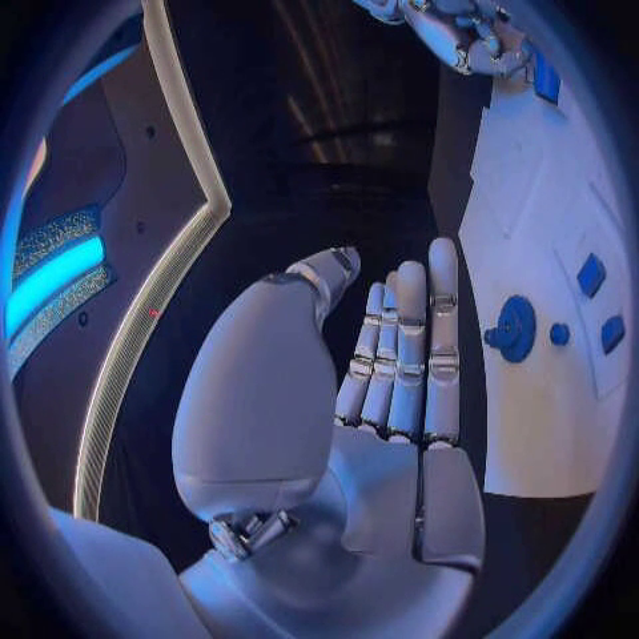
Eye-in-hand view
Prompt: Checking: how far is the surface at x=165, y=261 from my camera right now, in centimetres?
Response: About 106.3 cm.

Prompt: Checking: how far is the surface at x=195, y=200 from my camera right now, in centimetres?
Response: About 123.9 cm.

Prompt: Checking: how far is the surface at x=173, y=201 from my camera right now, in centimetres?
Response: About 109.5 cm.

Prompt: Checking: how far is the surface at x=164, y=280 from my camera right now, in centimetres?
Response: About 105.1 cm.

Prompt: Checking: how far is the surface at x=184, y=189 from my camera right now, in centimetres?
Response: About 115.5 cm.

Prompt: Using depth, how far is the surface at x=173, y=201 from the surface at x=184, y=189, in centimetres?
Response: That's roughly 13.7 cm.

